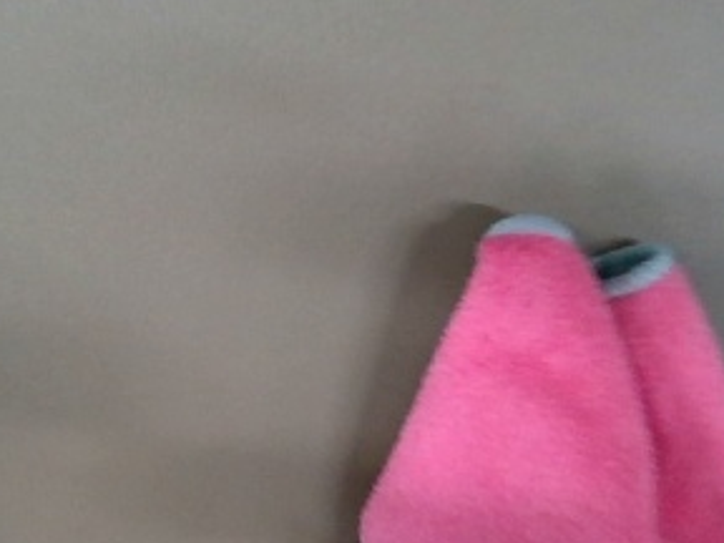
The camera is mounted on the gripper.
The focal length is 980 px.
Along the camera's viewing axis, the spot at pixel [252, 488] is 29.7 cm out.
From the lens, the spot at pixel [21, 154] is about 26.7 cm away.
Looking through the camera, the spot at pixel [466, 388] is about 26.4 cm away.
